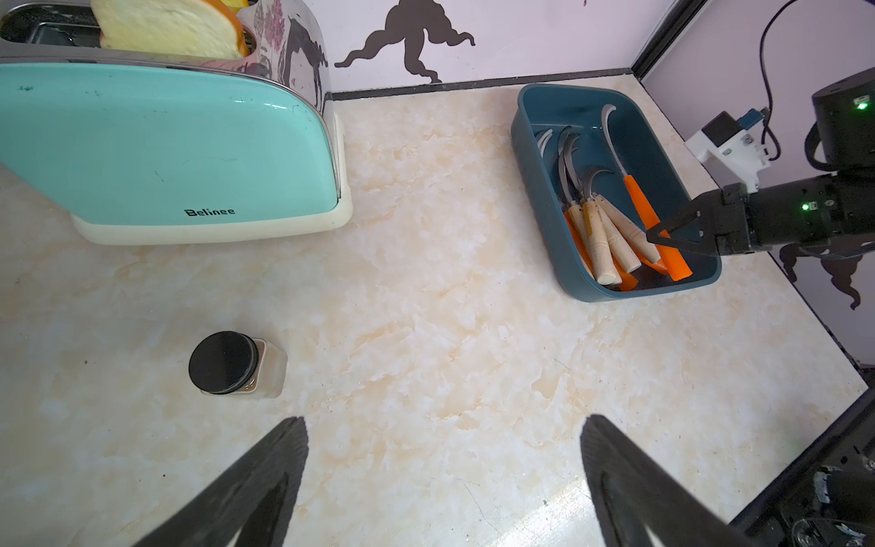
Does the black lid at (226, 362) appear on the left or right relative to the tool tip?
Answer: left
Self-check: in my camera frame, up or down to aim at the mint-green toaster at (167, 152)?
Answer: up
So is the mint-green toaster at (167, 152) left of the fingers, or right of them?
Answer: left
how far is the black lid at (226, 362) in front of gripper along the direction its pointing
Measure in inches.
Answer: approx. 4.3 inches
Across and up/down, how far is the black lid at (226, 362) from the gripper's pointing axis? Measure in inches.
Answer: left: 6.3 inches, then down: 3.0 inches
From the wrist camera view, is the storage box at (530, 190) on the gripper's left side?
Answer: no
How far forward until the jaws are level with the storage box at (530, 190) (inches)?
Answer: approx. 16.4 inches
